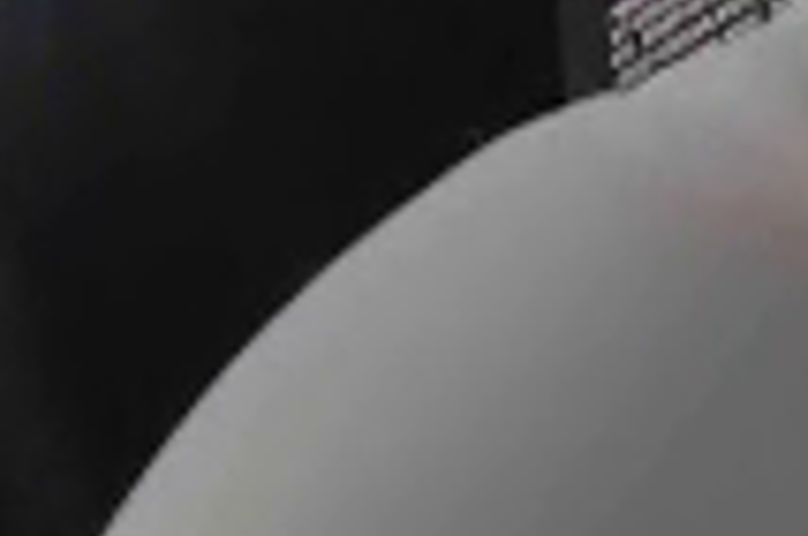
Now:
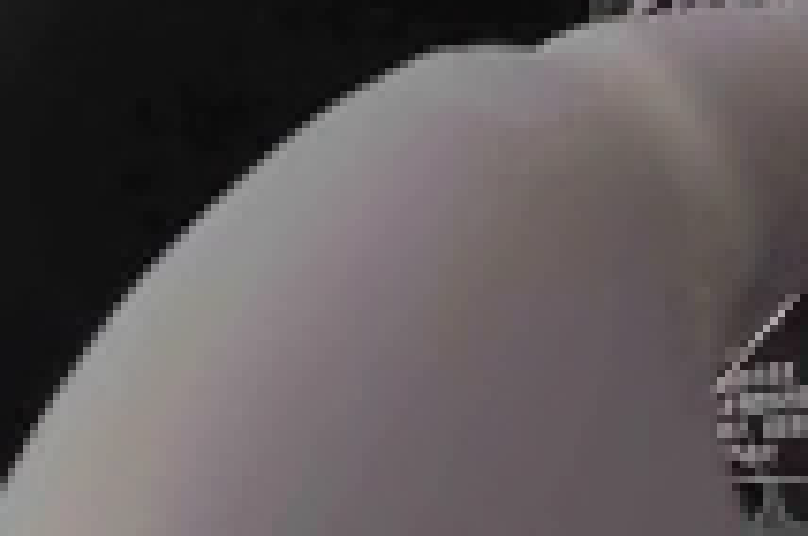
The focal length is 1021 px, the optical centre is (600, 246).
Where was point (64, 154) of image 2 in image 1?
[258, 17]
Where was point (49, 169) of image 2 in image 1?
[244, 32]
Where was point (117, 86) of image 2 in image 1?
out of view
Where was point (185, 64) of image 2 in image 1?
out of view
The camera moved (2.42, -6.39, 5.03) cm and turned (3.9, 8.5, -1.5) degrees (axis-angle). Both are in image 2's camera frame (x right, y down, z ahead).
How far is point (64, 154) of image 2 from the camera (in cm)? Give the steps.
Match in image 1: (258, 17)
Lens distortion: too large to triangulate
Estimated depth ≈ 93.1 cm
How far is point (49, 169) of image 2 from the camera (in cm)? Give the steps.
Match in image 1: (244, 32)
Lens distortion: too large to triangulate
Estimated depth ≈ 92.5 cm
